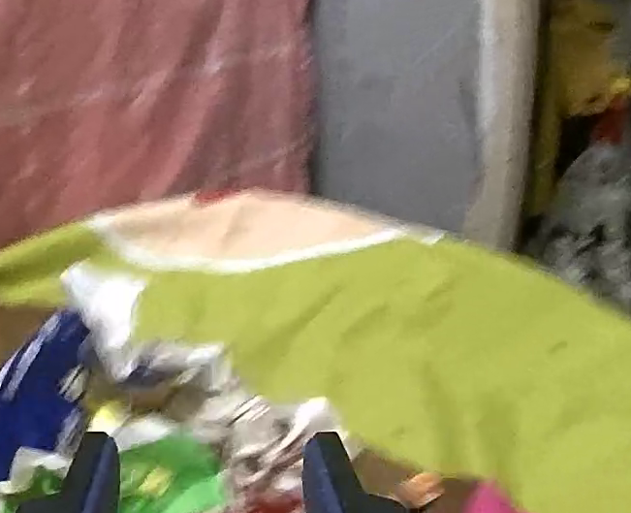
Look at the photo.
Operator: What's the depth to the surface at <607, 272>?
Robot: Close to 1366 mm.
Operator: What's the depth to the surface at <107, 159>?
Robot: Close to 412 mm.
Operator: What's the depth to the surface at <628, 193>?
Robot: Close to 1412 mm.
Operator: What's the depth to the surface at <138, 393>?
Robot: Close to 175 mm.
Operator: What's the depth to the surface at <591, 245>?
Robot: Close to 1413 mm.
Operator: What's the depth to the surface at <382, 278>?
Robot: Close to 338 mm.
